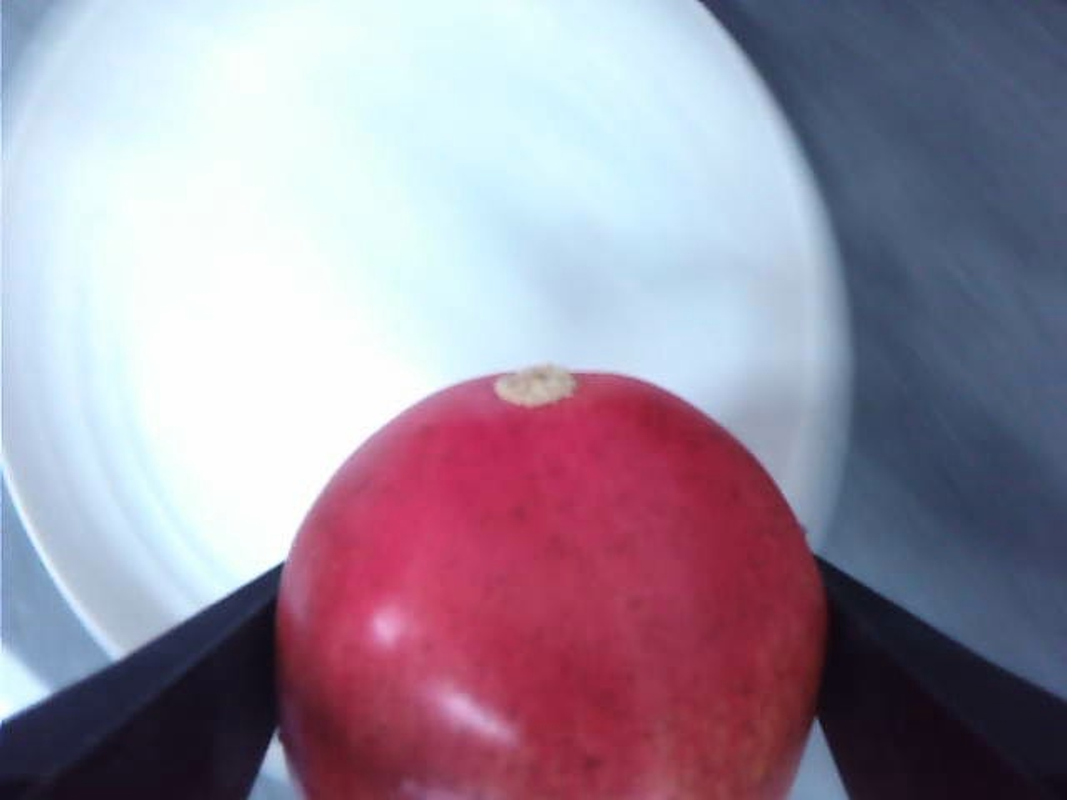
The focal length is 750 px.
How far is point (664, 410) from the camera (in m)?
0.10
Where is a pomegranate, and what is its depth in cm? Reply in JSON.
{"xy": [551, 584], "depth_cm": 8.0}
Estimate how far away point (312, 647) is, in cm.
8.8
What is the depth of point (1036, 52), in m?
0.16
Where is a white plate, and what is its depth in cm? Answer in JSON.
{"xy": [252, 269], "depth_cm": 19.7}
